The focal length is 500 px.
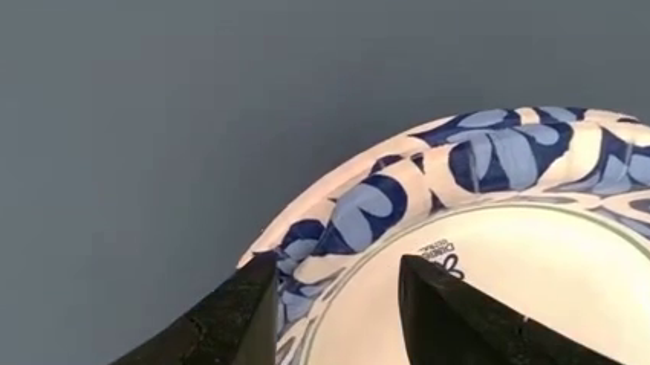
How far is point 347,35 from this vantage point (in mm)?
153

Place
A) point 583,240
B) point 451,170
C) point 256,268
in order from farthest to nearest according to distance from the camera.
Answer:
1. point 583,240
2. point 451,170
3. point 256,268

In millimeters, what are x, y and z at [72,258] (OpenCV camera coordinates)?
(-91, 27, 170)

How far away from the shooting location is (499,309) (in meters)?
0.08

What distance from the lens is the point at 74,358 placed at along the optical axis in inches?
7.12

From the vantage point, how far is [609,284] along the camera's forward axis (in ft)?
0.51

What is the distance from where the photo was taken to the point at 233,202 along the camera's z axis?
165mm

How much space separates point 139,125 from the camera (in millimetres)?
158

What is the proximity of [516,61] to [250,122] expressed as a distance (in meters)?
0.09

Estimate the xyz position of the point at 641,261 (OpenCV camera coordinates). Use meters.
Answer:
(0.093, 0.023, 0.150)

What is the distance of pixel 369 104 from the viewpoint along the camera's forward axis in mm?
158

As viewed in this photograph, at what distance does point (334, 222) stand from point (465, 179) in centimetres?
3.3

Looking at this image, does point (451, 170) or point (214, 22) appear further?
point (214, 22)

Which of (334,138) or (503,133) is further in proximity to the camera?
(334,138)

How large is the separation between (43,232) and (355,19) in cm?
12.9

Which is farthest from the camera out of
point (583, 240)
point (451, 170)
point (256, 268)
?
point (583, 240)

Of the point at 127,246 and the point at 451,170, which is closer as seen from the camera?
the point at 451,170

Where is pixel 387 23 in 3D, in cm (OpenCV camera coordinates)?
(1.9, -4.8, 15.2)

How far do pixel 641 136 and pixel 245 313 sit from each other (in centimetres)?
10.5

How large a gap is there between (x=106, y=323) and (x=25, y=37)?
0.338 feet

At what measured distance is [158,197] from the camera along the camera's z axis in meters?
0.16

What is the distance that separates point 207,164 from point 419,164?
7.6cm

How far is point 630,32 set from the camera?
6.08 inches
